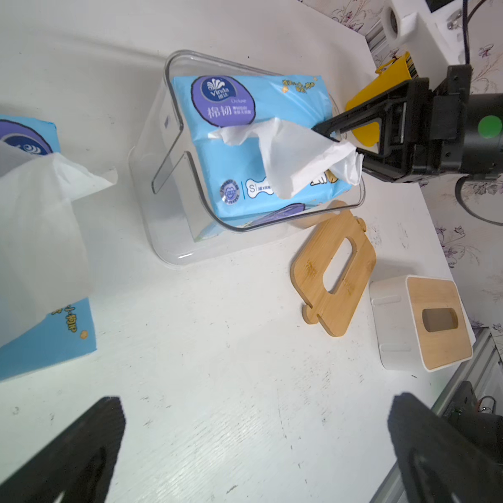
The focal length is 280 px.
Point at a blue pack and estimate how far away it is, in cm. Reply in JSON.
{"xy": [220, 100], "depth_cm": 18.1}
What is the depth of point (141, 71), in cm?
28.6
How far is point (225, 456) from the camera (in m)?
0.24
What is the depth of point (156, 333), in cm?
23.3
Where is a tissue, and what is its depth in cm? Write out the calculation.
Pixel: (298, 154)
Edge pixels: (273, 190), (295, 123)
Size in pixels = √((295 - 273)² + (190 - 123)²) = 71 px
Actual size ≈ 4.7 cm
Distance from the camera = focal length × actual size / size in pixels = 280 × 4.7 / 71 = 18.5 cm
